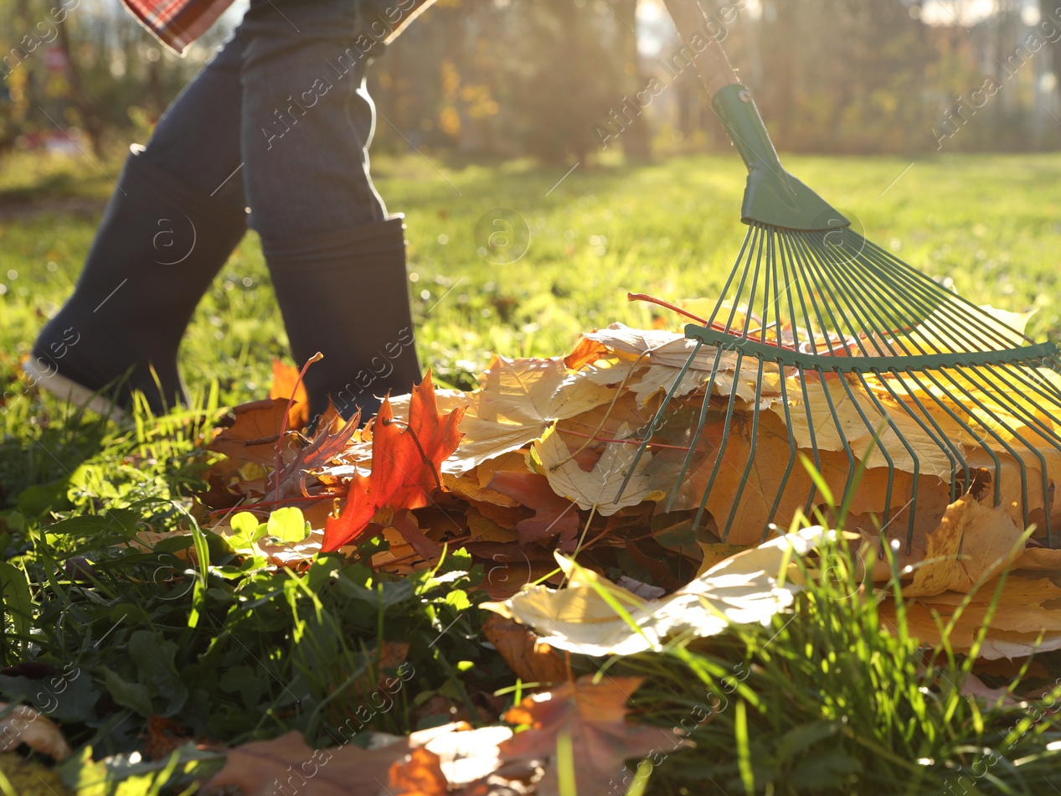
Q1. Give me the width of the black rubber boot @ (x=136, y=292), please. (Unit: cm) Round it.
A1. 13

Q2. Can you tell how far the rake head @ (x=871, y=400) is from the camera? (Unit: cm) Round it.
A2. 100

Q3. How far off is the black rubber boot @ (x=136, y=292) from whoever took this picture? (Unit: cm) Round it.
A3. 138

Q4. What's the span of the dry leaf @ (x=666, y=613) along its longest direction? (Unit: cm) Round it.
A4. 20

